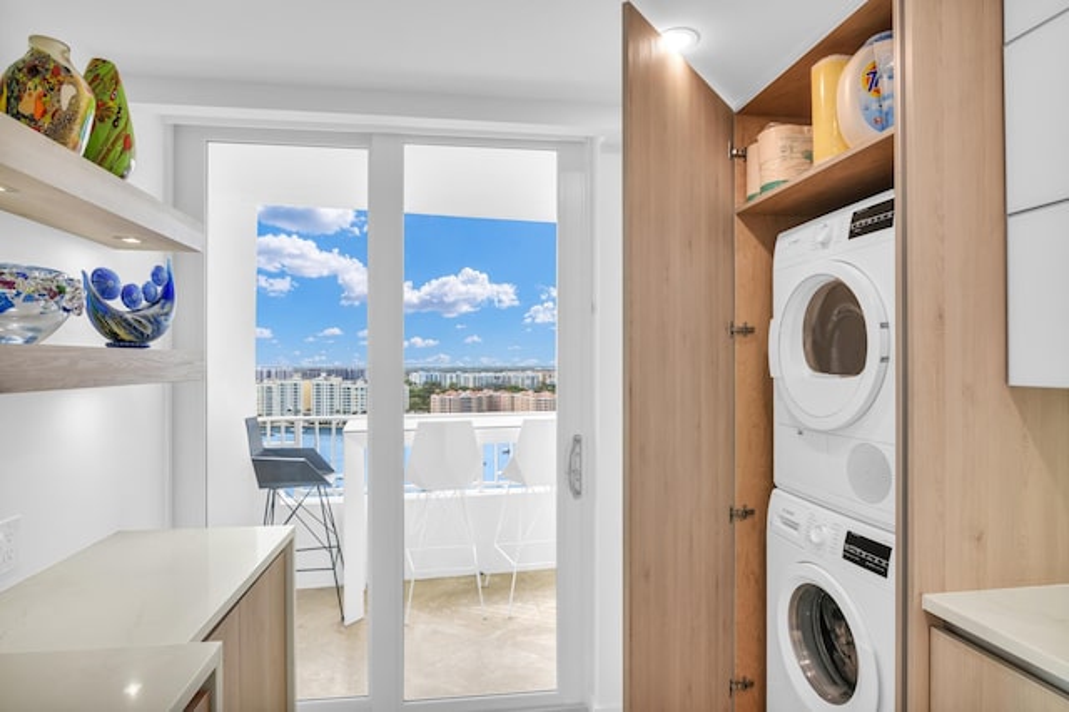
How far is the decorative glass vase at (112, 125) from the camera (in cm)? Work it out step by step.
Opposite edges: (109, 60), (109, 171)
Actual size ≈ 27.4 cm
Apparent size = 171 - 60 = 111 px
Focal length ≈ 630 px
Depth = focal length · actual size / apparent size = 630 · 27.4 / 111 = 155.5 cm
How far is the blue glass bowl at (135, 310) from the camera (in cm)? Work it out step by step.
Opposite edges: (84, 305), (175, 305)
Actual size ≈ 24.6 cm
Apparent size = 175 - 84 = 91 px
Depth = focal length · actual size / apparent size = 630 · 24.6 / 91 = 170.3 cm
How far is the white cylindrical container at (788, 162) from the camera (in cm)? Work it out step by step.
Opposite edges: (773, 123), (773, 189)
Actual size ≈ 19.5 cm
Apparent size = 189 - 123 = 66 px
Depth = focal length · actual size / apparent size = 630 · 19.5 / 66 = 186.1 cm
